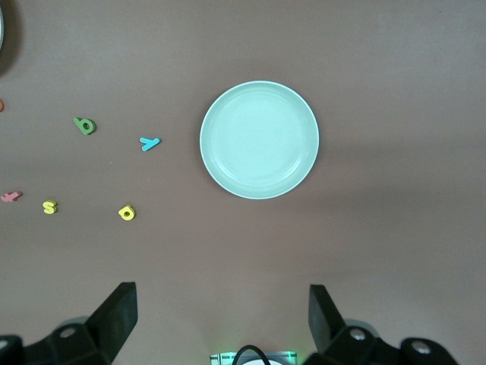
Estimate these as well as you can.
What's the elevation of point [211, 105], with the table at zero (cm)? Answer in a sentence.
It's 2.5 centimetres up.

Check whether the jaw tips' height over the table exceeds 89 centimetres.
nope

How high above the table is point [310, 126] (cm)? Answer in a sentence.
It's 1.9 centimetres up.

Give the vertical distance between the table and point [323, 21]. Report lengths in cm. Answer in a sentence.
It's 0.0 centimetres up.

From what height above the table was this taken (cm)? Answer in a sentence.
It's 51.2 centimetres up.

